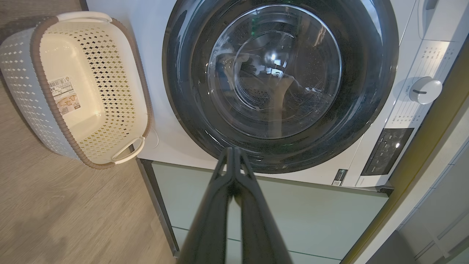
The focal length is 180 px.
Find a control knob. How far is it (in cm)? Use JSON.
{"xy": [424, 89], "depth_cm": 34.1}
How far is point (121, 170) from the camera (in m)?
0.609
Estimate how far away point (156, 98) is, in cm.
49.8
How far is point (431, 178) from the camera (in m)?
0.406
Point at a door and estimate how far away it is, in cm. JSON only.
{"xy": [191, 109], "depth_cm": 45.4}
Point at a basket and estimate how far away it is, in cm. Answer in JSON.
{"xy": [91, 72], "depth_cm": 45.7}
